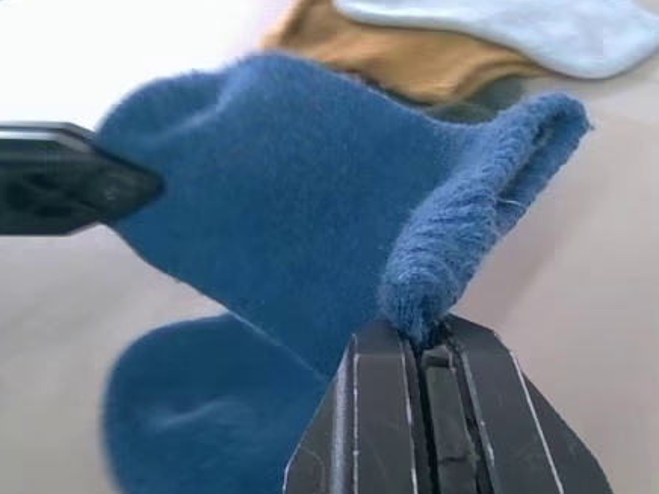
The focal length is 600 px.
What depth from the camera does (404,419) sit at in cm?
6.5

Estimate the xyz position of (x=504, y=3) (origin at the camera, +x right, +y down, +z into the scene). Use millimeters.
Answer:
(91, -126, 311)

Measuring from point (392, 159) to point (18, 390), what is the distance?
187 millimetres

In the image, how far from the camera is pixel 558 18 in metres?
0.30

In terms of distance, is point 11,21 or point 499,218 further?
point 11,21

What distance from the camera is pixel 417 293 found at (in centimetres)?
8.2

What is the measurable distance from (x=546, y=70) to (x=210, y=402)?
0.721 ft

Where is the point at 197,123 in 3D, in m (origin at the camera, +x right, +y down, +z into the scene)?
(-0.034, -0.032, 0.159)

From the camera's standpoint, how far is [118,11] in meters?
0.47

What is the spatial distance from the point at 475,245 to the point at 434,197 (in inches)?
0.52

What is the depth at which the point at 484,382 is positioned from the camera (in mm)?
71

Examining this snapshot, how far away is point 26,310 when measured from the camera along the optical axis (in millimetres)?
269

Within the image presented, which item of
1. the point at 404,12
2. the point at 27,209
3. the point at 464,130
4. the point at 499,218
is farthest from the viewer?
the point at 404,12

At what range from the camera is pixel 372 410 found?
6.6cm

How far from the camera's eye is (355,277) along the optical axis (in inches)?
5.37

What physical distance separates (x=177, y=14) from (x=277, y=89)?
32.8cm

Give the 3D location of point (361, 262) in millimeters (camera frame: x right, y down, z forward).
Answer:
(8, 4, 137)

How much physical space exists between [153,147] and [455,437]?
123mm

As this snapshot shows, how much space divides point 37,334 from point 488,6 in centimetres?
26.9

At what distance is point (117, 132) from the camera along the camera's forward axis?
0.527ft

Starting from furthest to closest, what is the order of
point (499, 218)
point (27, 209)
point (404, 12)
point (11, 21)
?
1. point (11, 21)
2. point (404, 12)
3. point (27, 209)
4. point (499, 218)

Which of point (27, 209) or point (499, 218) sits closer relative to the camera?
point (499, 218)

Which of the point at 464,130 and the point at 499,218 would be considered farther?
the point at 464,130
